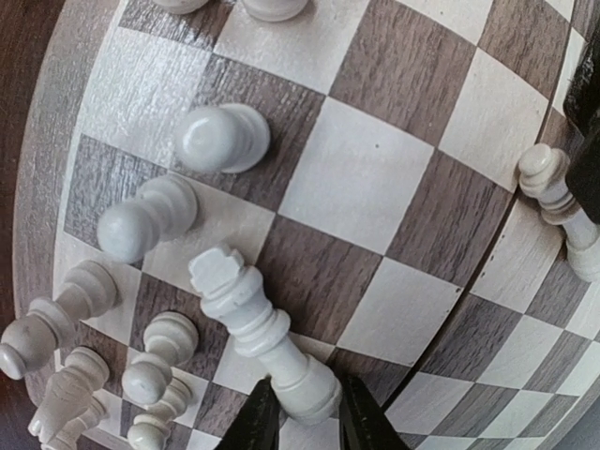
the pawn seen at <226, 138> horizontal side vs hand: left
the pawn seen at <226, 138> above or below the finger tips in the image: above
